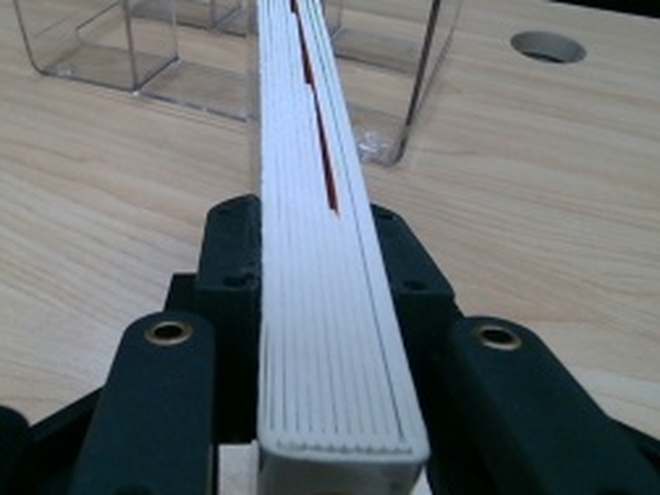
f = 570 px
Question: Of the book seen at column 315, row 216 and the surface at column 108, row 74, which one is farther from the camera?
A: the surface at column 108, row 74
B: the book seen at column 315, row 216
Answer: A

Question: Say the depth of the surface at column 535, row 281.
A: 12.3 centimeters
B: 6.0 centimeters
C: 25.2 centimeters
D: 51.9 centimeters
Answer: C

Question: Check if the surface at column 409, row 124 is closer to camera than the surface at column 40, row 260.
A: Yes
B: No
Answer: B

